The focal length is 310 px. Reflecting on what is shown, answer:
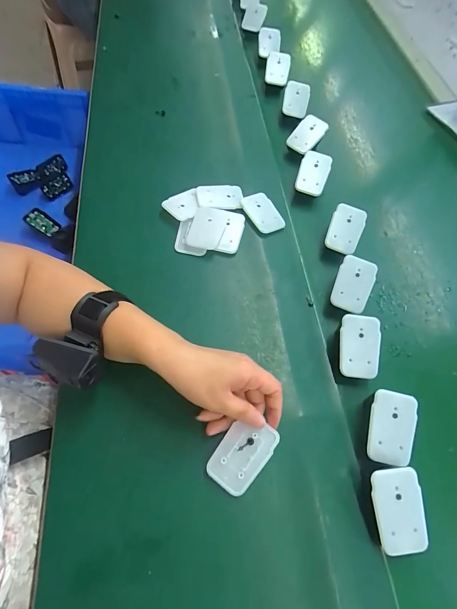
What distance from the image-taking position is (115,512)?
0.956 ft

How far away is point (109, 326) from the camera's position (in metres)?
0.285

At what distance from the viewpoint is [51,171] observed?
0.704 meters

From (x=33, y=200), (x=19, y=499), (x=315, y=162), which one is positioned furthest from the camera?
(x=33, y=200)

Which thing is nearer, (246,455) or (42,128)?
(246,455)

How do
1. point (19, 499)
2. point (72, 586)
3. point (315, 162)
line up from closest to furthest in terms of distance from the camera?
point (72, 586)
point (19, 499)
point (315, 162)

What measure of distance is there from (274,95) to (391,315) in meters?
0.459

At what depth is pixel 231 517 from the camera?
28.8cm

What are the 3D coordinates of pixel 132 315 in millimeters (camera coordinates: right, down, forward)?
(-92, 10, 299)

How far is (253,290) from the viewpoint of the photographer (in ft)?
1.294

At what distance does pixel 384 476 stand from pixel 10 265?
15.61 inches

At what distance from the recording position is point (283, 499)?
293 millimetres

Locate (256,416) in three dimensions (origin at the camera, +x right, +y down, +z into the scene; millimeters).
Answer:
(26, 106, 294)

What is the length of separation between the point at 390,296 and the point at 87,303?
0.373 meters

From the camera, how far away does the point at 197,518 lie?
0.950 ft

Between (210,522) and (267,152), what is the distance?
2.177 feet

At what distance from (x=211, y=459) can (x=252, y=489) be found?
48mm

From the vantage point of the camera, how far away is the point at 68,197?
70.8cm

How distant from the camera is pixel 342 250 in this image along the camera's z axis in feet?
1.382

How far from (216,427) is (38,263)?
24.1 centimetres

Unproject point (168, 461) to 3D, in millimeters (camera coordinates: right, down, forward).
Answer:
(-60, 157, 310)

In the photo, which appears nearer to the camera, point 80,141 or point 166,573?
point 166,573
